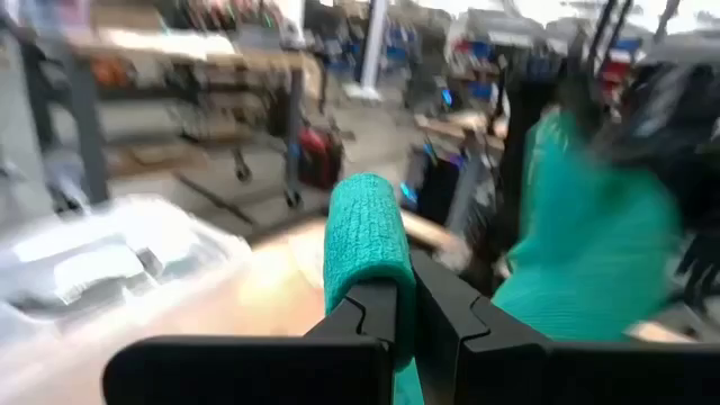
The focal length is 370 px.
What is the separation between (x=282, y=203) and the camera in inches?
104.25

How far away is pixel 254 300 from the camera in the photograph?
0.556m

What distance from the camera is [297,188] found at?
2.675m

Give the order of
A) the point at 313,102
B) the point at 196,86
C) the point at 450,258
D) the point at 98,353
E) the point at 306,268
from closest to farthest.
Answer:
the point at 98,353
the point at 306,268
the point at 450,258
the point at 196,86
the point at 313,102

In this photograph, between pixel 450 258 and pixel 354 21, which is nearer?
pixel 450 258

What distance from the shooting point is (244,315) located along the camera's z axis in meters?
0.526

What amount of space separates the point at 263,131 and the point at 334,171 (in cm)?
62.5

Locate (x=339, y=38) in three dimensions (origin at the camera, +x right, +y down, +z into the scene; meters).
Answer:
(-0.281, -2.024, 4.412)

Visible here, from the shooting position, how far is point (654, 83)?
270 mm

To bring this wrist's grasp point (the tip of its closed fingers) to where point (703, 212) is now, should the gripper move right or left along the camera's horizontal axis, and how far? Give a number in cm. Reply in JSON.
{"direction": "right", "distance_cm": 23.3}

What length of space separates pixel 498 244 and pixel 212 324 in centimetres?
46.8

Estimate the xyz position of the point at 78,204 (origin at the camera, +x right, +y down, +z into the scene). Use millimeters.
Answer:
(-1339, -6, 1699)

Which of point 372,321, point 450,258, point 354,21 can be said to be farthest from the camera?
point 354,21

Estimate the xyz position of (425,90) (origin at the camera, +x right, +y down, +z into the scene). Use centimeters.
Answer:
(91.6, -165.6, 525.1)

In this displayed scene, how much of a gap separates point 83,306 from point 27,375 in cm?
5.5

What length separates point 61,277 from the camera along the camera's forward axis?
323 mm

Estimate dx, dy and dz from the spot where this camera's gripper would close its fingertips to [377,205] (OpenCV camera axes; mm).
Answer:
(-5, -19, 2)

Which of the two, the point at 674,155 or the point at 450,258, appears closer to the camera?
the point at 674,155

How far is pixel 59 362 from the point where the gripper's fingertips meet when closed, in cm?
28.5

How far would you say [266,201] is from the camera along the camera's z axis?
8.602 feet

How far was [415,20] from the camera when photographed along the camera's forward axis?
5.022 m

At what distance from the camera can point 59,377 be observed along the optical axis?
264 millimetres

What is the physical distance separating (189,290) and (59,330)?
9.5 centimetres

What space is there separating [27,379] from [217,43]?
6.642 feet

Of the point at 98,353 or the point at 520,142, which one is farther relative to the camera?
the point at 520,142

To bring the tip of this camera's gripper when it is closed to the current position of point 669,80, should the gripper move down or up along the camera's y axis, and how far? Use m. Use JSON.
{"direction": "up", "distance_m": 0.110}

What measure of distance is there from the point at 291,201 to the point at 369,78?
1651 millimetres
